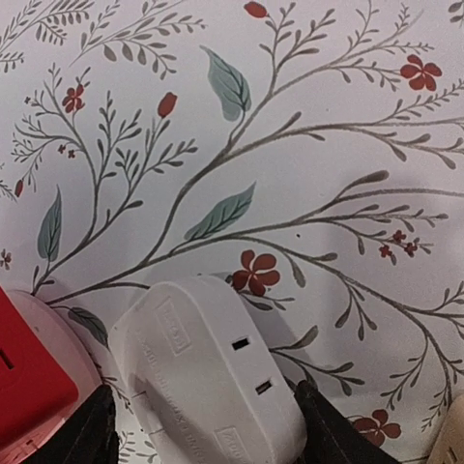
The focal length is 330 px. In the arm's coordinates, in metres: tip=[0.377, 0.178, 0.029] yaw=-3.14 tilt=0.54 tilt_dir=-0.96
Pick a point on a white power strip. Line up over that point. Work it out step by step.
White power strip: pixel (209, 391)
Going straight down, the gripper lands at: (202, 400)
Offset right in the picture: about 0.005 m
Offset up in the picture: about 0.008 m
Picture right, in the arm's axes = (cos(yaw), sin(yaw)) = (cos(-3.14), sin(-3.14)) = (-1.000, -0.002)
Picture up, in the arm's axes = (-sin(yaw), cos(yaw)) = (0.002, -1.000)
Move = offset right * picture right + offset up * picture up = 0.005 * (-1.000, -0.002) + 0.008 * (0.002, -1.000) = (-0.005, -0.008) m
Goal = tip + move = (0.377, 0.178) + (-0.005, -0.008) = (0.372, 0.170) m
Length of the move = sqrt((-0.005)^2 + (-0.008)^2) = 0.009 m
Lined up already (within 0.02 m)? 0.009 < 0.02, so yes
